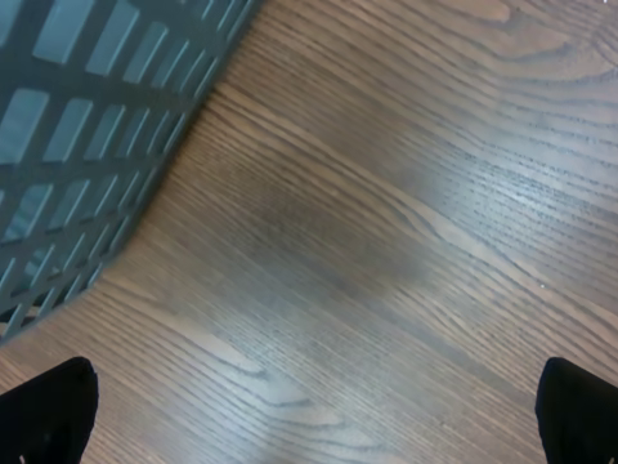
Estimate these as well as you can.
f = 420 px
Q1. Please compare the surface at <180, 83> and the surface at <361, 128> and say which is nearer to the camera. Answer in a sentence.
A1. Weighing the surface at <180, 83> against the surface at <361, 128> for camera distance, the nearer is the surface at <180, 83>.

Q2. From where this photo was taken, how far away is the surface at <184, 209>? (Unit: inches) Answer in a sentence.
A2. From the lens, the surface at <184, 209> is about 11.7 inches away.

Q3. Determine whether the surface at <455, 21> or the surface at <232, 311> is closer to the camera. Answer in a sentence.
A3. Checking the surface at <455, 21> against the surface at <232, 311>, the one with less depth is the surface at <455, 21>.

